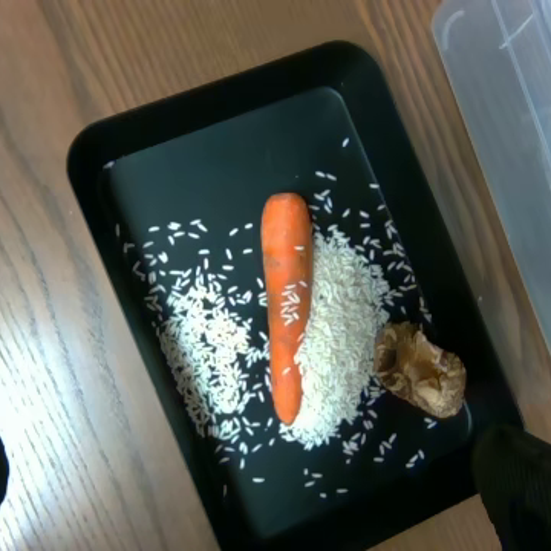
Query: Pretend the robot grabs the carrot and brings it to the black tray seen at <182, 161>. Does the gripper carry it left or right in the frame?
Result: Left
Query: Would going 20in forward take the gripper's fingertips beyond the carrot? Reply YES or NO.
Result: YES
